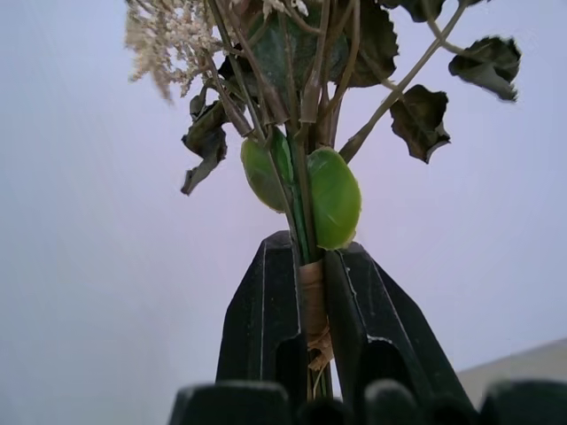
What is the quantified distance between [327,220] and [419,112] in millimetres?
50

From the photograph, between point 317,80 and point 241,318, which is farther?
point 317,80

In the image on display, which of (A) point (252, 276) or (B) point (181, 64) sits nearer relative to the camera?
(A) point (252, 276)

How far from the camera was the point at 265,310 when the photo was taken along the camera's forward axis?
6.7cm

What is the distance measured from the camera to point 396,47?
3.80 inches

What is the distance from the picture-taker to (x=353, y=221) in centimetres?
8.7

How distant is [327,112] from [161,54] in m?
0.052

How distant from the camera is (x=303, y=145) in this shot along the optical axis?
0.092 meters

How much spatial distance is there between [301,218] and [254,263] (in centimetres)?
1.7

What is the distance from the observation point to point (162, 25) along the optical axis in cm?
10.0

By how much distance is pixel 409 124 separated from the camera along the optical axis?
110 millimetres

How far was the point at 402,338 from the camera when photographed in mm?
64

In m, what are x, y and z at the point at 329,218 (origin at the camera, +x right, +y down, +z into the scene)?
(0.012, 0.002, 0.086)

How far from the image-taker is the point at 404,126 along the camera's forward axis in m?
0.111

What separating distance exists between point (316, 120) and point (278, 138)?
11 mm

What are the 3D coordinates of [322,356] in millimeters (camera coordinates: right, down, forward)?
(11, 36, 87)

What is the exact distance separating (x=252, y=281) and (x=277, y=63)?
5.6 cm

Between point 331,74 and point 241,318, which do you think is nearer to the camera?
point 241,318

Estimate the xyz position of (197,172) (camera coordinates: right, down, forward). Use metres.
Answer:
(-0.031, -0.015, 0.134)

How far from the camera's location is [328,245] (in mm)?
87
